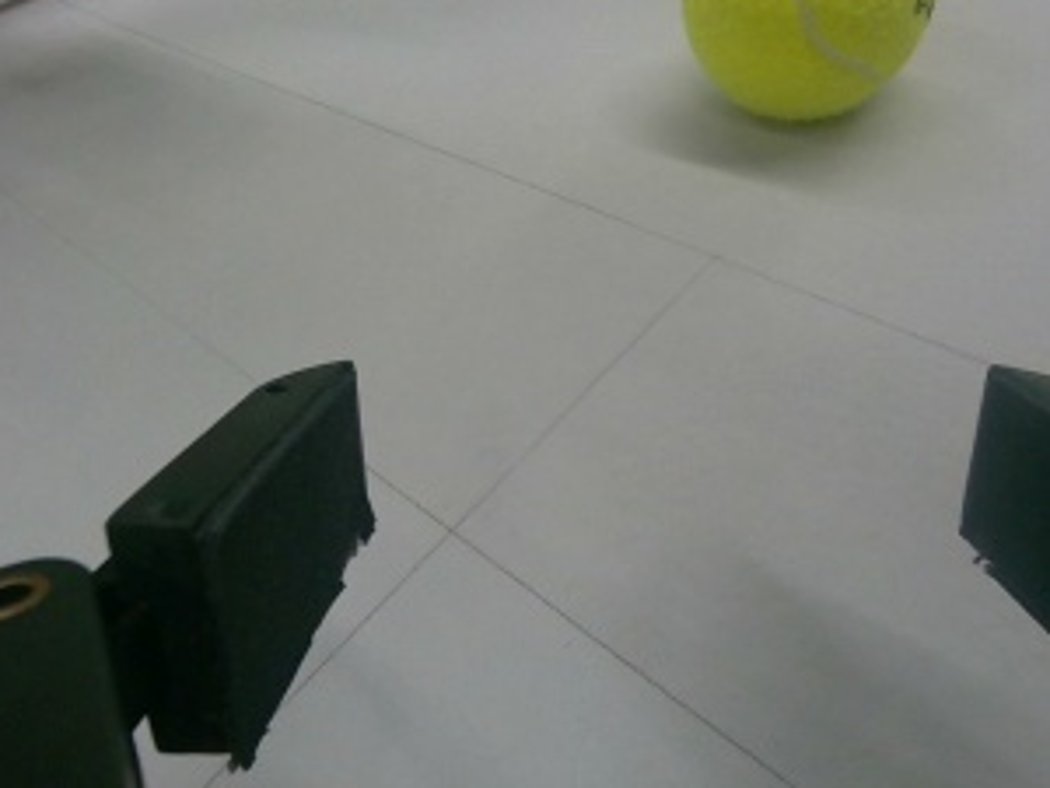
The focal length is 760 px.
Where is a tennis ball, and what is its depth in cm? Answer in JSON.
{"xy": [810, 15], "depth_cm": 18.0}
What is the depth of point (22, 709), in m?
0.052
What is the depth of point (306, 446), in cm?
8.1
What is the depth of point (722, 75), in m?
0.205
